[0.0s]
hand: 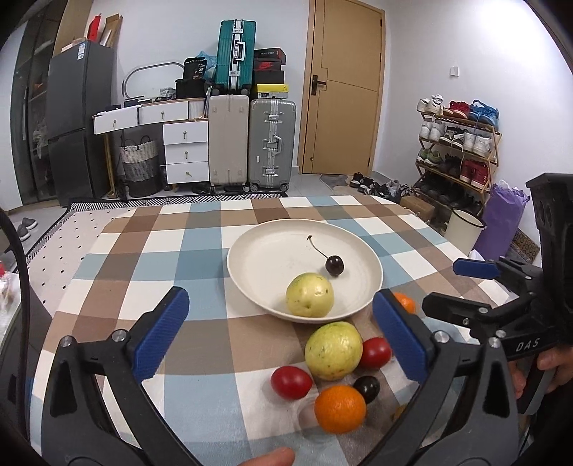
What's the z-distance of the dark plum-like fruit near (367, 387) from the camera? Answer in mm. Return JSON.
{"result_mm": 126}

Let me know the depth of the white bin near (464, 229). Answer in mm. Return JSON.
{"result_mm": 900}

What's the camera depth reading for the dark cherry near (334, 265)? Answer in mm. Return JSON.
{"result_mm": 263}

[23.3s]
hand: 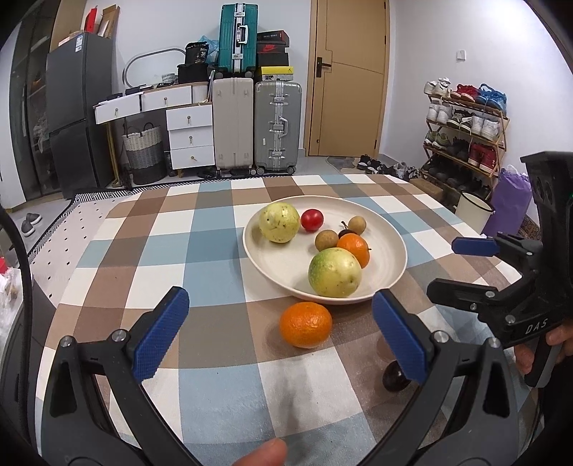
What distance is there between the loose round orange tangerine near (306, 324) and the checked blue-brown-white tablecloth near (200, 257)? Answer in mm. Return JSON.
{"result_mm": 153}

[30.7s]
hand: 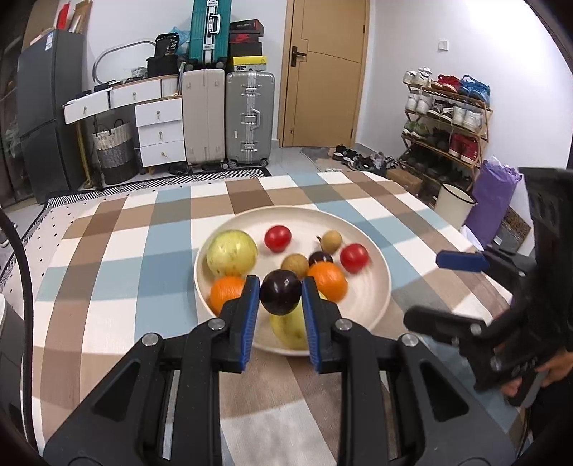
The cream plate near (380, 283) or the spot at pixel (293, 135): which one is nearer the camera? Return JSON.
{"result": "cream plate near (380, 283)"}

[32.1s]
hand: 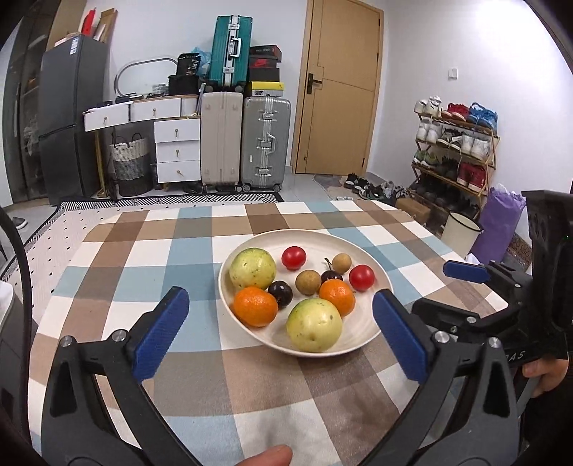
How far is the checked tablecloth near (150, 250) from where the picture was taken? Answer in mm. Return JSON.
{"result_mm": 275}

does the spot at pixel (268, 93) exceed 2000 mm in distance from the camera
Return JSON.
{"result": false}

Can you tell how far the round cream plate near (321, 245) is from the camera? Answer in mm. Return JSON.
{"result_mm": 310}

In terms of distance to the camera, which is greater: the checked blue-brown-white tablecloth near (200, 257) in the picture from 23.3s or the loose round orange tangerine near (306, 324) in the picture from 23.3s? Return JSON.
{"result": "checked blue-brown-white tablecloth"}

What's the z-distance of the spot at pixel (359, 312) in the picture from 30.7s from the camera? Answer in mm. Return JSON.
{"result_mm": 188}

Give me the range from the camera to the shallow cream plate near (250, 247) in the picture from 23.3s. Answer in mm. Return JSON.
{"result_mm": 235}

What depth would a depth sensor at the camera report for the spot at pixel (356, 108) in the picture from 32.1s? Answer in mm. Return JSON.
{"result_mm": 2028}

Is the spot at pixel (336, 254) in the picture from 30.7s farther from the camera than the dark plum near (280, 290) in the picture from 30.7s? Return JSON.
{"result": true}

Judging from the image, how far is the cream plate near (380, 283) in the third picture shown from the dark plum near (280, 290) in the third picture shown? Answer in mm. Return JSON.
{"result_mm": 133}

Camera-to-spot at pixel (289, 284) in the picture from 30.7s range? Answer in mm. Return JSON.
{"result_mm": 120}

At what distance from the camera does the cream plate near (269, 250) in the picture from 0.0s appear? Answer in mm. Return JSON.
{"result_mm": 309}

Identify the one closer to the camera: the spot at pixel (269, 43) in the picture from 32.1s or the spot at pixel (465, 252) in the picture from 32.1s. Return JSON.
{"result": "spot at pixel (465, 252) in the picture from 32.1s"}

